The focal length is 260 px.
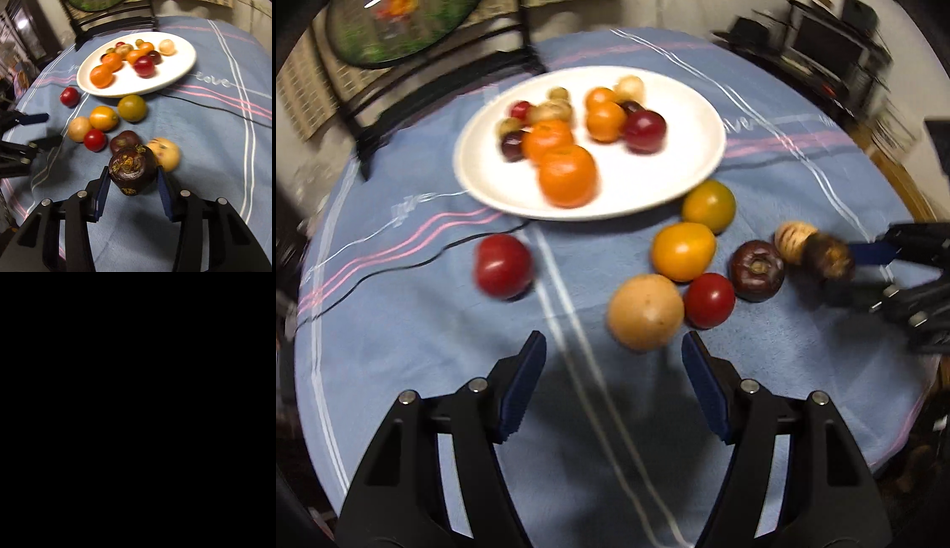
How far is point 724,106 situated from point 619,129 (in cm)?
17.1

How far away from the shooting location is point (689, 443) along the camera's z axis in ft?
0.392

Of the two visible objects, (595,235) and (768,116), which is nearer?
(595,235)

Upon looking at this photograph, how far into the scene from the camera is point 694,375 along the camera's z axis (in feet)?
0.317

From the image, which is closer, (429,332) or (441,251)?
(429,332)

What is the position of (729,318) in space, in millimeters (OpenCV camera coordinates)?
(77, 34, 155)

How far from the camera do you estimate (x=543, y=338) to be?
109 mm

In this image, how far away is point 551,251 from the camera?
18.2cm

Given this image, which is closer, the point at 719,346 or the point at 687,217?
the point at 719,346

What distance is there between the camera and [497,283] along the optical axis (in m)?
0.142

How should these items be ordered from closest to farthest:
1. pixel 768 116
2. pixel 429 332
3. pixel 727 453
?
pixel 727 453 → pixel 429 332 → pixel 768 116

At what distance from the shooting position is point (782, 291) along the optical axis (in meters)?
0.161

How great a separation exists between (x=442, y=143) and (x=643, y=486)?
15.48 inches

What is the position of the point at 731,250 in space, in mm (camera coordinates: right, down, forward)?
(88, -13, 177)

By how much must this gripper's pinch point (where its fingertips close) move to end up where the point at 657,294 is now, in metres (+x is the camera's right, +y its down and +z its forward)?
(0.024, -0.020, 0.005)

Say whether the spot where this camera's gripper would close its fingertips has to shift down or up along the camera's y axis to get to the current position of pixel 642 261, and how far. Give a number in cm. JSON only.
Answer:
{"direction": "up", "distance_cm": 3.9}

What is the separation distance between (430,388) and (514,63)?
0.476 meters

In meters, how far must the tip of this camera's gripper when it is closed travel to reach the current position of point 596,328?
0.027

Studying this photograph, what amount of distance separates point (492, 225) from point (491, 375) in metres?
0.143

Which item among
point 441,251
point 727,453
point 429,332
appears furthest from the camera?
point 441,251

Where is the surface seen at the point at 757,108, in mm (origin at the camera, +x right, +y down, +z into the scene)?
(199, -218, 266)

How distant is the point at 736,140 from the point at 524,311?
10.52 inches

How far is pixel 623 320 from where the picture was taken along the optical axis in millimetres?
134

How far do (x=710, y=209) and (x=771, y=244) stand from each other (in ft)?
0.168

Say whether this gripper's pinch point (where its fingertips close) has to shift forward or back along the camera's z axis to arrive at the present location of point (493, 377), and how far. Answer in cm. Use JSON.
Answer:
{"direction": "back", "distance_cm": 5.1}

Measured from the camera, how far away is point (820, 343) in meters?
0.140

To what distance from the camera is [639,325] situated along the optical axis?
131 millimetres
